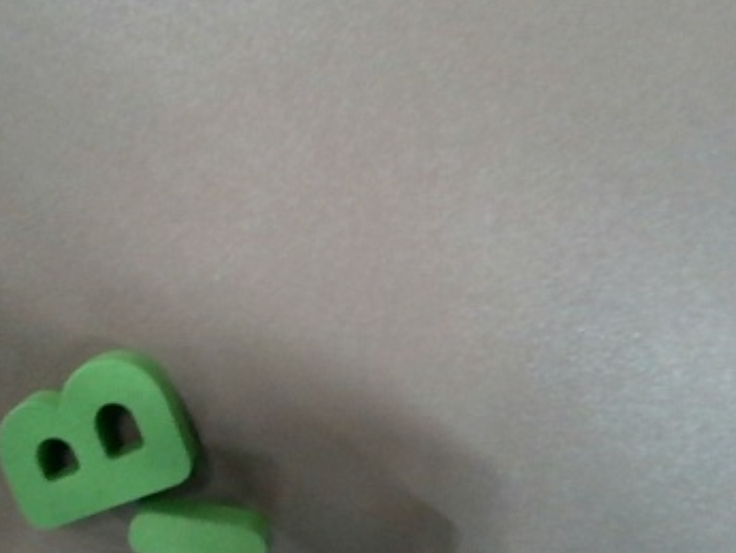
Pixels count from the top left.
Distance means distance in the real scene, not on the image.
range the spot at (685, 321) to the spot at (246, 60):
3.4 inches.
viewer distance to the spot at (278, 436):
5.7 inches.
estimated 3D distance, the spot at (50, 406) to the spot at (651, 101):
4.4 inches.
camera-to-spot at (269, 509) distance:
5.8 inches.
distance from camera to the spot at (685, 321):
5.9 inches.
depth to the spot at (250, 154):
5.4 inches.
